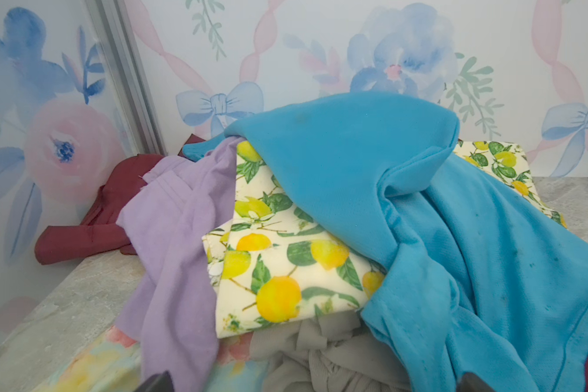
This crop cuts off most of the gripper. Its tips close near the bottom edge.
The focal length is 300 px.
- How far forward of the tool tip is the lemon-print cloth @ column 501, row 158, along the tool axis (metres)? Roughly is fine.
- Looks like 0.30 meters.
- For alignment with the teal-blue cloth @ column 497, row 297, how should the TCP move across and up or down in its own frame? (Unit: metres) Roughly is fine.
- Shift 0.14 meters to the right and 0.06 meters down.
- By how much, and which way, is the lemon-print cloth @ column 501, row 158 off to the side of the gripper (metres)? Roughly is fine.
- Approximately 0.24 meters to the right.
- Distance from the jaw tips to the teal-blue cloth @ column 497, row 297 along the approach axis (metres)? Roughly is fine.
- Roughly 0.11 meters ahead of the tips.
